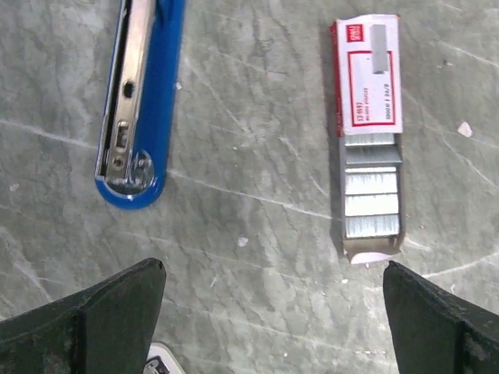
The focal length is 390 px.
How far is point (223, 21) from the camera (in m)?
0.229
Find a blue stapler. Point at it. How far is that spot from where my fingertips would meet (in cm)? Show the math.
Where the fingertips would meet: pixel (272, 266), depth ≈ 14.9 cm
Blue stapler: pixel (130, 172), depth ≈ 22.0 cm
Ahead = object depth − fingertip depth = 22.0 − 14.9 = 7.1 cm
Right of the fingertips ≈ -8.3 cm
Down from the fingertips ≈ -4.5 cm
Distance = √(ahead² + right² + down²) = √(7.1² + (-8.3)² + (-4.5)²) = 11.8 cm
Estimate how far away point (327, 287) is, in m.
0.246
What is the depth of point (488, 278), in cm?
26.1
